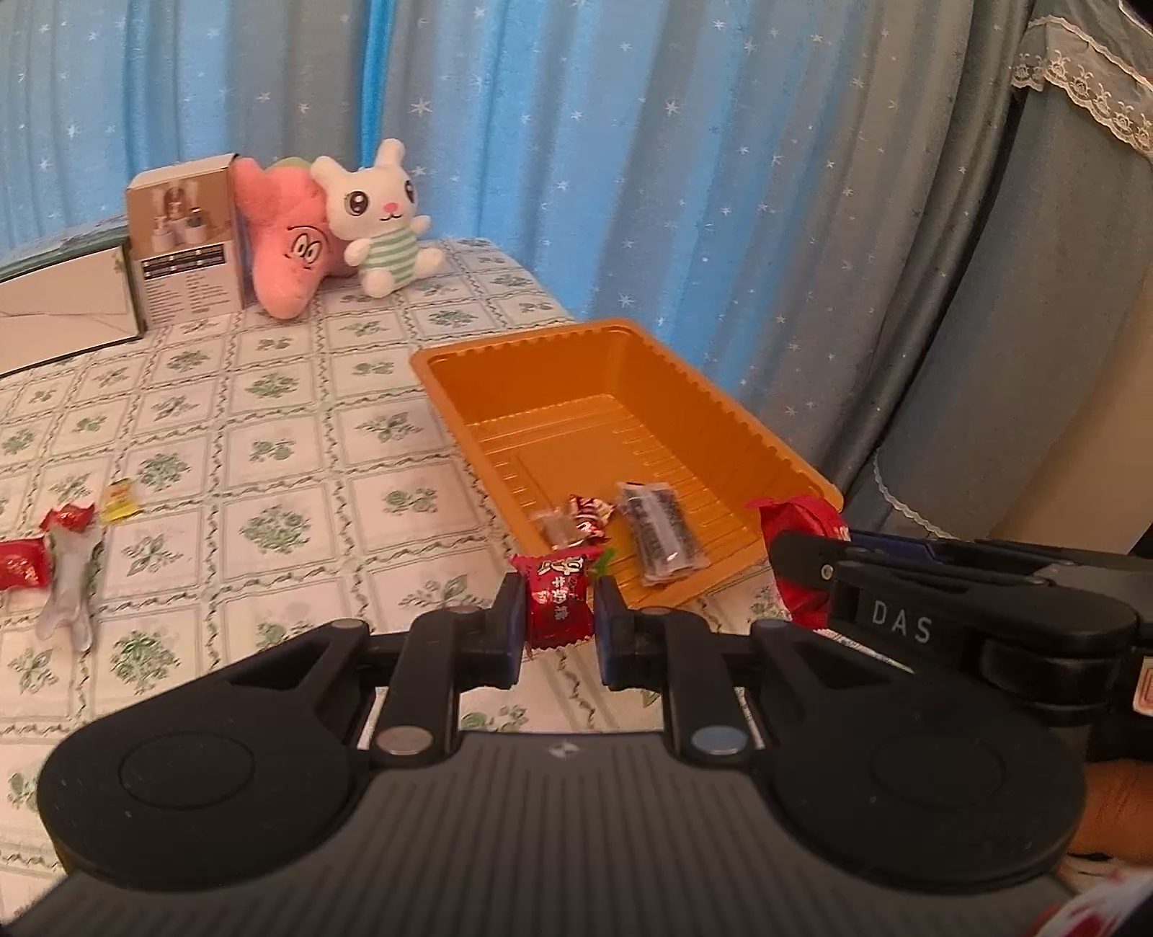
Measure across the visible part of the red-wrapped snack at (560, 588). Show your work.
True span ≈ 2.6 cm
Edges: (556, 552), (568, 644)
Span in the image = sqrt((568 - 556)^2 + (644 - 552)^2) = 93 px
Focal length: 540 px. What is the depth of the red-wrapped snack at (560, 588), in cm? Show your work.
Depth = focal length * true span / span in the image = 540 * 2.6 / 93 = 15.1 cm
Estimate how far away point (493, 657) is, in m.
0.09
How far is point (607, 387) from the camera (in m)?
0.50
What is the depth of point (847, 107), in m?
0.78
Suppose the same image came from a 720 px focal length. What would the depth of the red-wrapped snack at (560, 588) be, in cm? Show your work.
Depth = focal length * true span / span in the image = 720 * 2.6 / 93 = 20.1 cm
